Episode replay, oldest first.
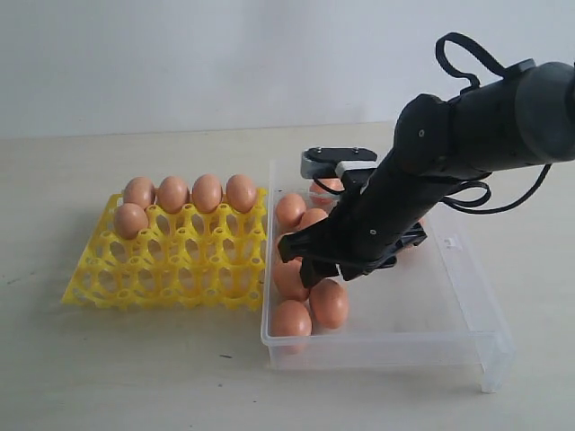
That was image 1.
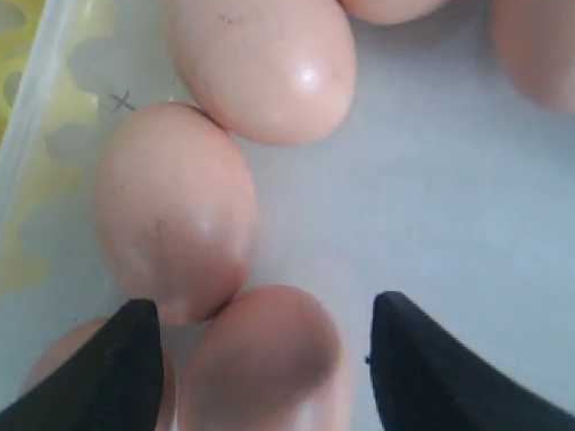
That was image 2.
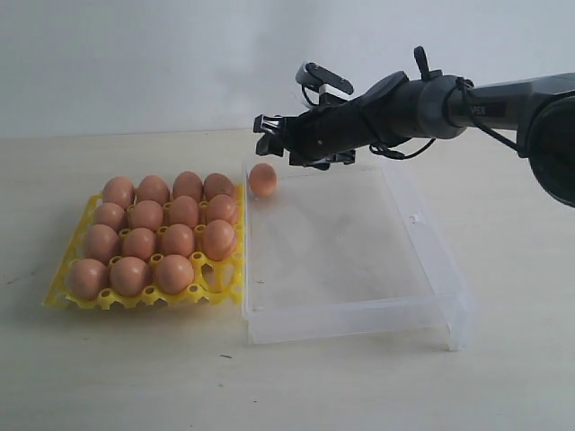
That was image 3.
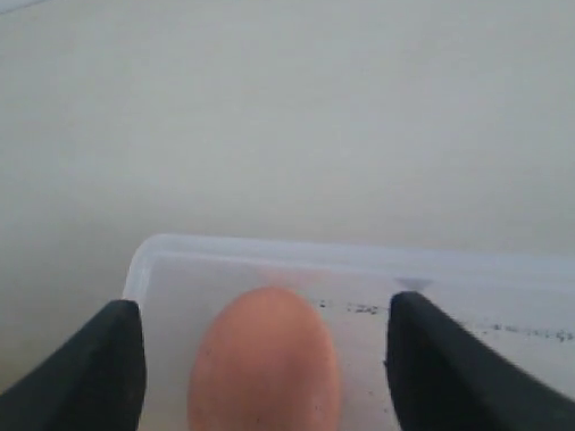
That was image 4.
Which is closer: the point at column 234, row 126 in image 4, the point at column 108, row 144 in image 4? The point at column 234, row 126 in image 4
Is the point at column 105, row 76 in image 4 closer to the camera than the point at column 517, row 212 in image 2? No
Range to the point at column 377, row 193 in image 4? Roughly 201 mm
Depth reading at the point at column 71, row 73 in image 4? Roughly 325 mm
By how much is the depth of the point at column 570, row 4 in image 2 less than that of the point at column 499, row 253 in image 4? 60 mm
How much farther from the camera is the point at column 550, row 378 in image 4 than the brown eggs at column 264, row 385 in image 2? 30 mm
